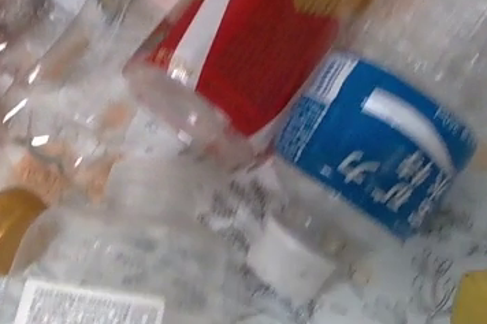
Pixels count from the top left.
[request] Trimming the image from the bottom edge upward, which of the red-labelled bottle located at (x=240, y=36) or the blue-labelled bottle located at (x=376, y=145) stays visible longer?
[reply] the red-labelled bottle
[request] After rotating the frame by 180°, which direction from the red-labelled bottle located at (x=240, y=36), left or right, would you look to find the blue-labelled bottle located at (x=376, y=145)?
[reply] left
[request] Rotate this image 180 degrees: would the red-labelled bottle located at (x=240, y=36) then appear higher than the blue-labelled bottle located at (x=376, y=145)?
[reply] no
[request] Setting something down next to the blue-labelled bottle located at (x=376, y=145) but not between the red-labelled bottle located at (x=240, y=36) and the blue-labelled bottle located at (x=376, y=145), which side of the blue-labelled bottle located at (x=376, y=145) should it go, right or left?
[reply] right
